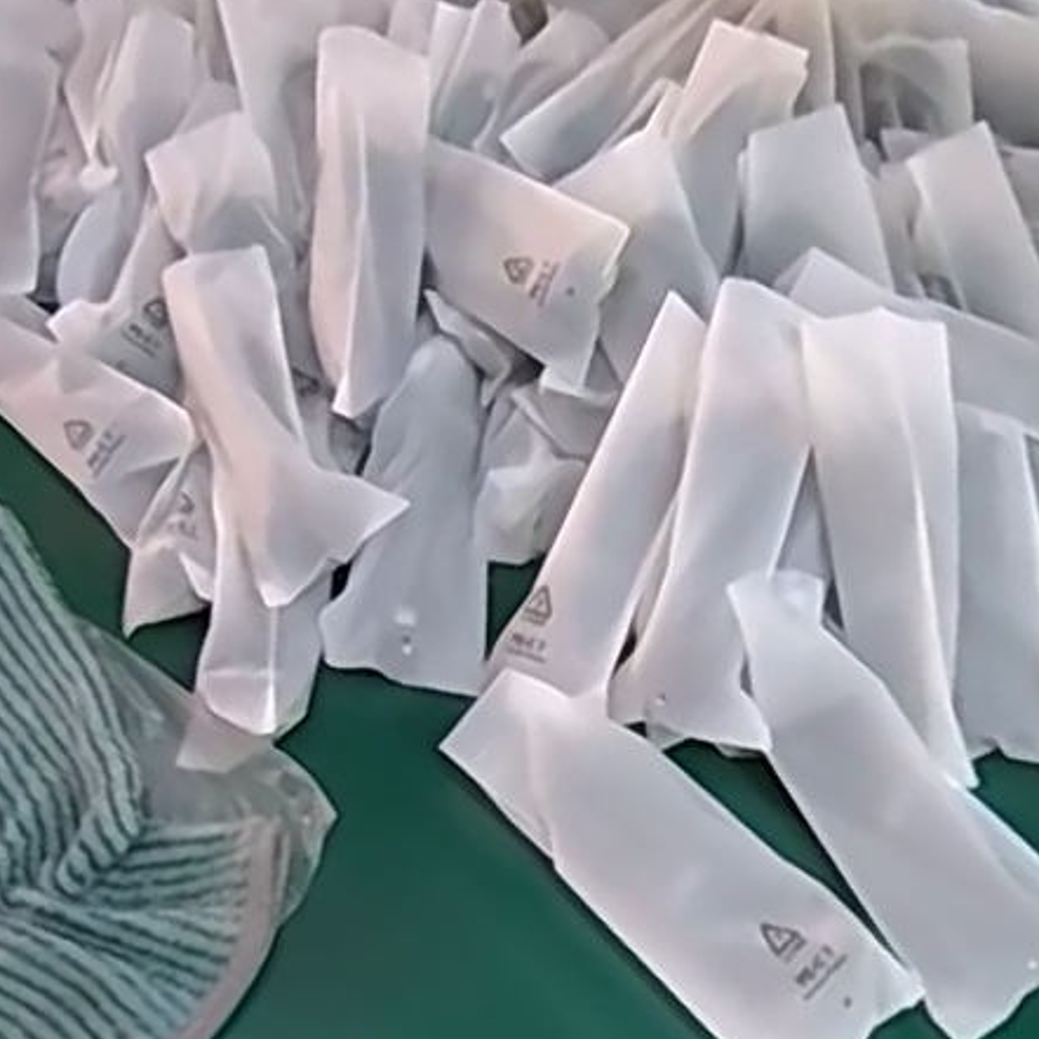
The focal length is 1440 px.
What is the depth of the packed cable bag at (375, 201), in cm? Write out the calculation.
Edges: (375, 32), (360, 422)
Real span ≈ 15.3 cm
Apparent span = √((375 - 360)² + (422 - 32)²) = 390 px
Depth = focal length · real span / apparent span = 1440 · 15.3 / 390 = 56.5 cm
